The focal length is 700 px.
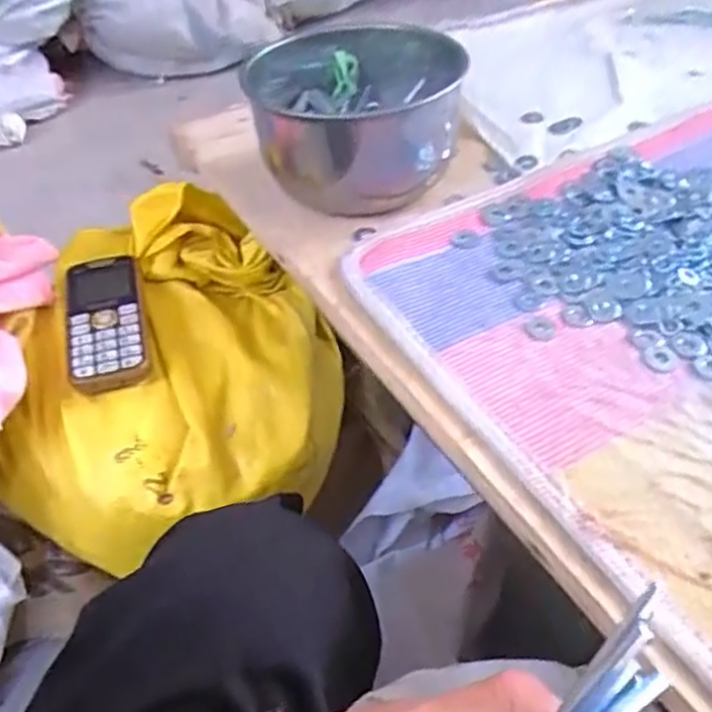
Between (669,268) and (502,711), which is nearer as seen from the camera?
(502,711)

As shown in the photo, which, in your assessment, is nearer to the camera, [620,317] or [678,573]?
[678,573]

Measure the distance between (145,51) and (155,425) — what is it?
1.670 m

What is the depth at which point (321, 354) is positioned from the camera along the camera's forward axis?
55.2 cm

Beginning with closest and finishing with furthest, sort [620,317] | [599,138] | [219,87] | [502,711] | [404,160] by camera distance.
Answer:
[502,711], [620,317], [404,160], [599,138], [219,87]

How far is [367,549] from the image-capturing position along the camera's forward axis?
59.4 centimetres

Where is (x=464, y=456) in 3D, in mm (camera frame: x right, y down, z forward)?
(58, 54, 372)

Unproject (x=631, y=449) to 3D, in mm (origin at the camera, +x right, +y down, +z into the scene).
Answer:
(142, 48, 360)

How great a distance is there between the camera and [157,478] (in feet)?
1.557

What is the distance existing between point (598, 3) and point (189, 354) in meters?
0.690

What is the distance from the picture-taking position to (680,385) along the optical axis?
39.4cm

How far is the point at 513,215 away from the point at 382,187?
10.1 centimetres

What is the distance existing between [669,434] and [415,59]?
384 mm

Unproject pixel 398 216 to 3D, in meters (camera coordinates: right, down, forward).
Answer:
(0.032, -0.106, 0.529)

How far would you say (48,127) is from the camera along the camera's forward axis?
167.3 cm

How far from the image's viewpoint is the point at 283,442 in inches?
19.90

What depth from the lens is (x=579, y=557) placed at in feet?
1.068

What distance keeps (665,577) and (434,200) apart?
1.086 ft

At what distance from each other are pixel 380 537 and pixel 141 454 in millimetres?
218

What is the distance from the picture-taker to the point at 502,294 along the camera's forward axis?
0.459 meters

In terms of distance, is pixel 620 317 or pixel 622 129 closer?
pixel 620 317

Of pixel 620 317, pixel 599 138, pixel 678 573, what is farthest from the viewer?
pixel 599 138

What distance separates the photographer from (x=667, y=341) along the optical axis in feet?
1.371
